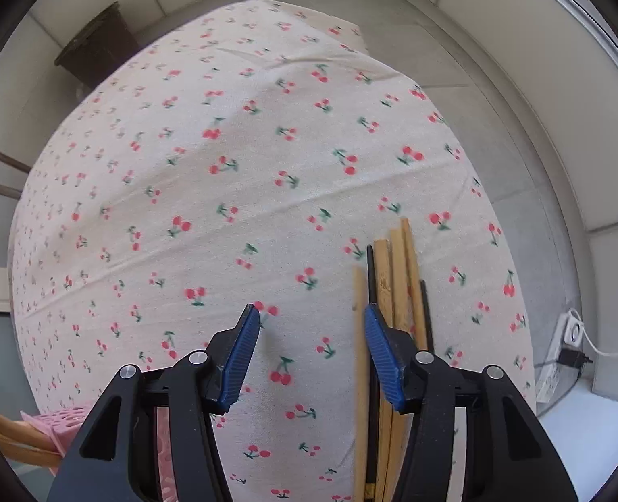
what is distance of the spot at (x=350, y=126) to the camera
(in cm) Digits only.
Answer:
14.4
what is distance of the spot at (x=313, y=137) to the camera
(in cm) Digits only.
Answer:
14.3
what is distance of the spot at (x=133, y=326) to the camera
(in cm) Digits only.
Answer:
13.8
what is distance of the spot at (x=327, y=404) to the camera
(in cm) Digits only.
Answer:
12.3
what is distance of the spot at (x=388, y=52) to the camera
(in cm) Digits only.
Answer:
45.4
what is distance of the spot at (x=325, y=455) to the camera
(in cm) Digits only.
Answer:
11.7
